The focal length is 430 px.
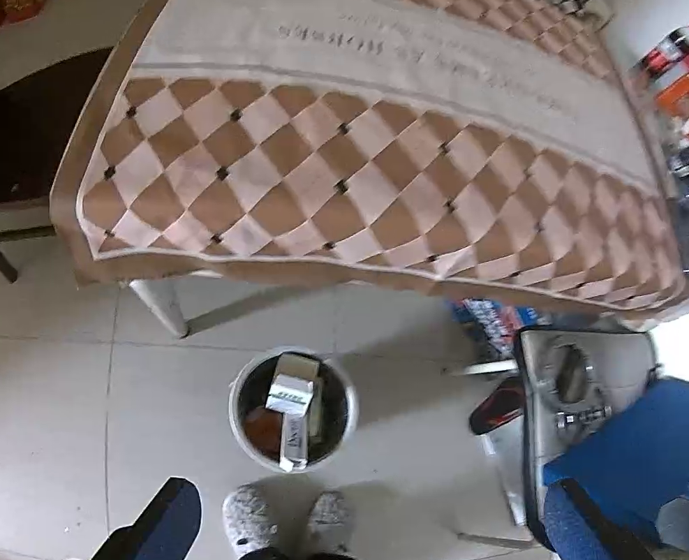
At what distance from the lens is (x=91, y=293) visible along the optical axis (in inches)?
40.42

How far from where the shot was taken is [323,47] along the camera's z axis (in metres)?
0.502

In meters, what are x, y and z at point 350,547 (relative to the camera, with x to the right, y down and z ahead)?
(0.010, 0.687, 0.943)

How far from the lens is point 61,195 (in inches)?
14.01

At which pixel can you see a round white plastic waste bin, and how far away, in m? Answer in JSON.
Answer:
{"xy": [292, 410], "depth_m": 0.798}

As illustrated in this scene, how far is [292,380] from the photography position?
777 millimetres

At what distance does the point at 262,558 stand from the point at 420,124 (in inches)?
34.34

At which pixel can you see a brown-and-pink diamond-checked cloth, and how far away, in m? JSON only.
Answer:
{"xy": [366, 149], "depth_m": 0.455}

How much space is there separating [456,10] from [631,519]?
0.871 meters

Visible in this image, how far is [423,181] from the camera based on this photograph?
0.457 m

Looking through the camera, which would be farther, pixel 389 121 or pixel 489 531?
pixel 489 531

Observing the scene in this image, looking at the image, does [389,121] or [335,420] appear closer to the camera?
[389,121]

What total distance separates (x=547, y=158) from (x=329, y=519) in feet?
2.947

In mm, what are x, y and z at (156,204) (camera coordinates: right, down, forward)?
(-182, -79, 381)

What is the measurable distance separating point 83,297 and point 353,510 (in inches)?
36.56

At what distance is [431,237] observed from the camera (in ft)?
1.476

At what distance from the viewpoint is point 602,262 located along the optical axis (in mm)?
496

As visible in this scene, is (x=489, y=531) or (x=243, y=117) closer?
(x=243, y=117)

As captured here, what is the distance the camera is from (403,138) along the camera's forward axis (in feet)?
1.552
